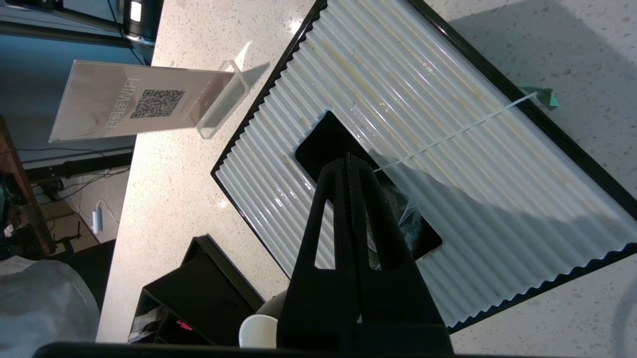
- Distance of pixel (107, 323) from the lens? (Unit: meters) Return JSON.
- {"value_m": 0.733}
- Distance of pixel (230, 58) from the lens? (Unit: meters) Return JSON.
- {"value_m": 0.349}
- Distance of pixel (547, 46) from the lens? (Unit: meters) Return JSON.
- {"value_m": 0.207}
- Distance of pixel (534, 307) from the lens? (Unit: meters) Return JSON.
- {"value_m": 0.249}
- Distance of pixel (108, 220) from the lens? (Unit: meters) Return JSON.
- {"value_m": 2.239}
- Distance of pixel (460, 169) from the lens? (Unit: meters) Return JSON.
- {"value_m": 0.111}
